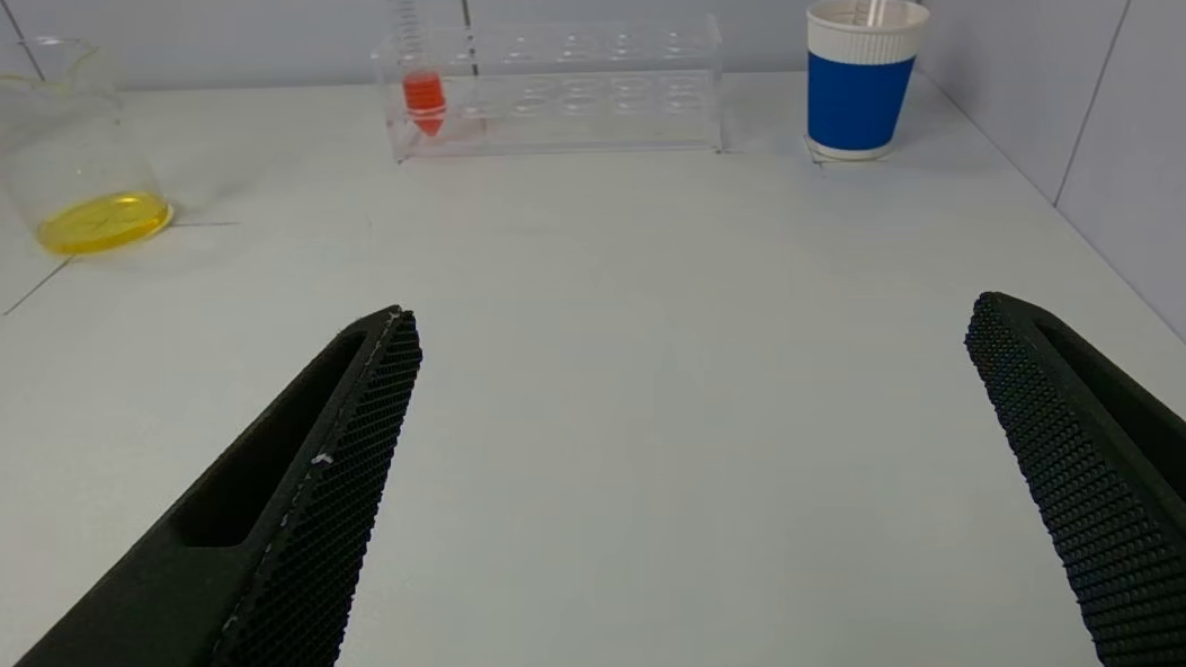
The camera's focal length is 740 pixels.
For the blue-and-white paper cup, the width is 6.4 centimetres.
